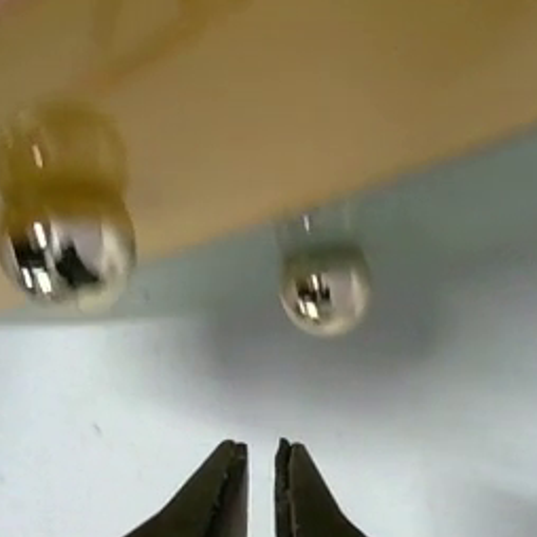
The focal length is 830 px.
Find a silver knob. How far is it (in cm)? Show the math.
Position in the image: (326, 280)
Opposite edges: (326, 246), (326, 337)
Apparent span = 337 − 246 = 91 px
True span ≈ 2.2 cm
Depth = focal length × true span / apparent span = 830 × 2.2 / 91 = 20.1 cm
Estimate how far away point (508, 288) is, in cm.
23.5
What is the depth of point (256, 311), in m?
0.289
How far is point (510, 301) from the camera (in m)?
0.235
